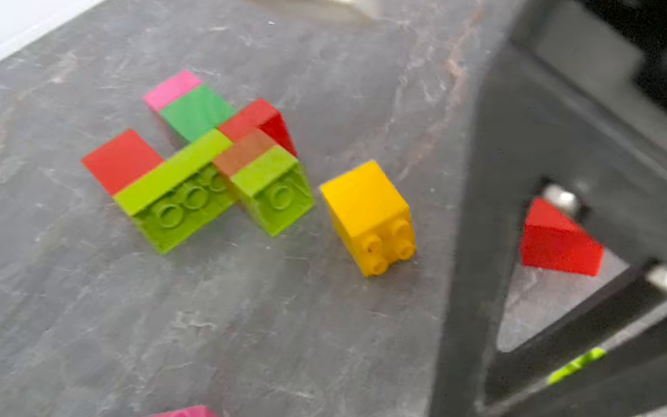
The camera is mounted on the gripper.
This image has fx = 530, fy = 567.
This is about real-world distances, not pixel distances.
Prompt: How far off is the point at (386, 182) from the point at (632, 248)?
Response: ~19.7 centimeters

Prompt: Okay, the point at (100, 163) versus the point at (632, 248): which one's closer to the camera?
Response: the point at (632, 248)

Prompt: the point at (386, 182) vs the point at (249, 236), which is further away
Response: the point at (249, 236)

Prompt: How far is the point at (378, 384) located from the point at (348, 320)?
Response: ~3.8 centimeters

